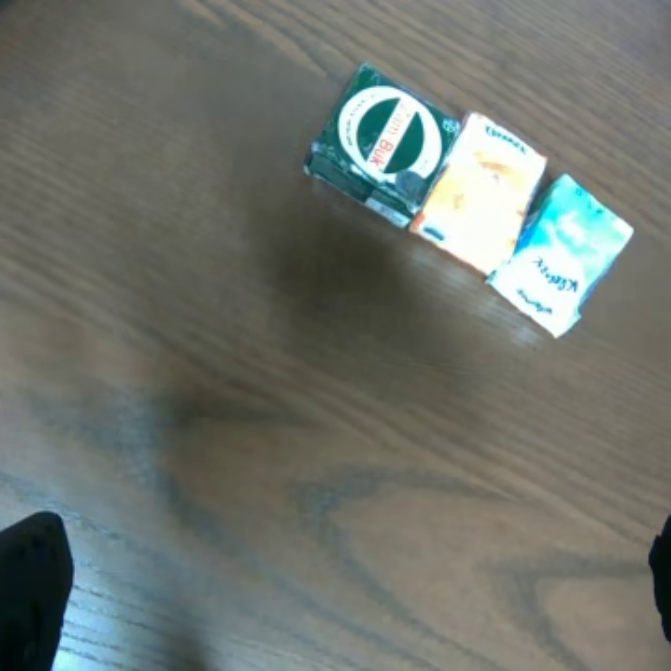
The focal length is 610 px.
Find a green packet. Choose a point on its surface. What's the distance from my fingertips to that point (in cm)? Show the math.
Where the fingertips would meet: pixel (350, 551), depth ≈ 9.5 cm
Green packet: pixel (383, 142), depth ≈ 30.6 cm
Ahead = object depth - fingertip depth = 30.6 - 9.5 = 21.1 cm
Right of the fingertips ≈ 1.4 cm
Down from the fingertips ≈ -13.2 cm
Distance = sqrt(ahead^2 + right^2 + down^2) = sqrt(21.1^2 + 1.4^2 + (-13.2)^2) = 24.9 cm
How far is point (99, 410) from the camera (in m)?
0.260
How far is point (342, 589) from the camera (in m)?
0.272
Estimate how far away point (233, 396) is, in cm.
27.9
